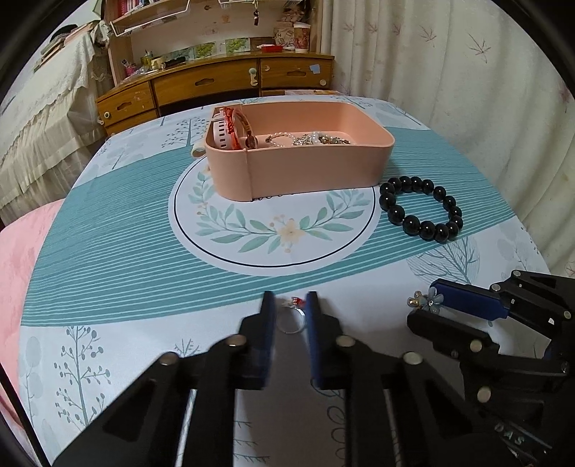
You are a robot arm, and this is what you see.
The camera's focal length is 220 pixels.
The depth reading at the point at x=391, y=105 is 40.0 cm.
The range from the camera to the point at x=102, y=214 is 18.2 cm.
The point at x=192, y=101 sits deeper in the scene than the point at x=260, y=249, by 65.2 cm.
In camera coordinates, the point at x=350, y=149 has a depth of 16.2 cm.
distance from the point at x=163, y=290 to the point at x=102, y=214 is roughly 14.5 cm
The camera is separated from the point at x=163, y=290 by 13.4 cm.
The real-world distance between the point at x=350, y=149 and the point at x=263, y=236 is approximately 9.8 cm.
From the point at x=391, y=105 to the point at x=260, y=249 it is 48.6 cm.
